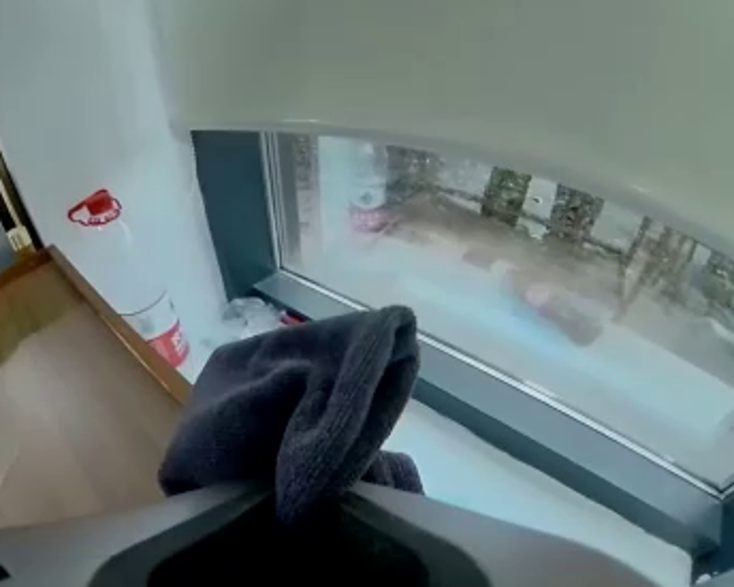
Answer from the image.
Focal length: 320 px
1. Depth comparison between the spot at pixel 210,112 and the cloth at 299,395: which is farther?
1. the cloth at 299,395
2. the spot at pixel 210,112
2
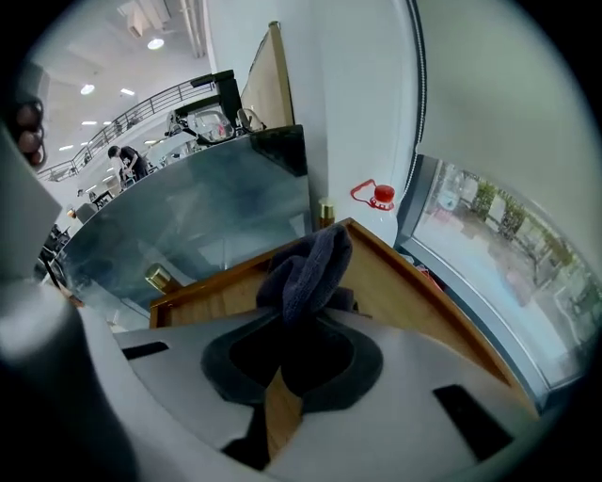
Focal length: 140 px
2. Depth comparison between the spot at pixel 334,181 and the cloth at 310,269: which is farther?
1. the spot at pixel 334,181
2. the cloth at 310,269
1
